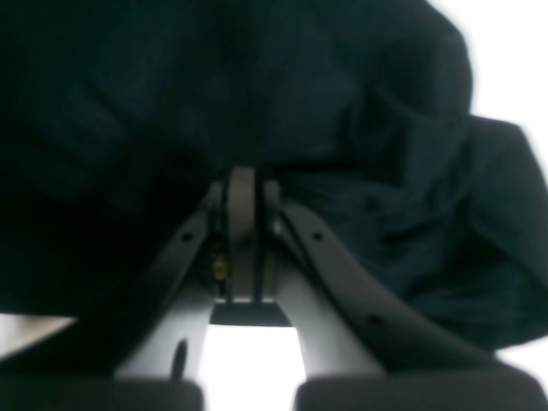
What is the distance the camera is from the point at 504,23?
9.57 inches

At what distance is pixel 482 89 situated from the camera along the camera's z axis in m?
0.234

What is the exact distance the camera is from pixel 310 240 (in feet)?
0.264

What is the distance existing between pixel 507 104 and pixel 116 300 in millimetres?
288

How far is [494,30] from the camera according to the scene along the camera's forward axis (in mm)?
239

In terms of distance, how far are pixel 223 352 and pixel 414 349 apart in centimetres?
15.1

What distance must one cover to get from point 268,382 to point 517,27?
0.312m

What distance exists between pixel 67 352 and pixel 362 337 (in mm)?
47

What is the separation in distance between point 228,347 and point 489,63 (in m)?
0.266

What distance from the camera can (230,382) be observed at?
0.180 meters

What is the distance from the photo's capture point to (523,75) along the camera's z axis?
0.806ft

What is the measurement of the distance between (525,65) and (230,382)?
0.307 meters

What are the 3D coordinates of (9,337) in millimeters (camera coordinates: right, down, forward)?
(-126, 63, 139)

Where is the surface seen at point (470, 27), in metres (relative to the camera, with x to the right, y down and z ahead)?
(0.140, -0.128, 0.233)

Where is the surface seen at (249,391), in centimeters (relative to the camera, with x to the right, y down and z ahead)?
(-1.5, 11.0, 18.4)

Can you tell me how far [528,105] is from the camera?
24.7cm

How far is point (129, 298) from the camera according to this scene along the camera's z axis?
6.1 centimetres

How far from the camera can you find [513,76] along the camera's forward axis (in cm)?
24.3
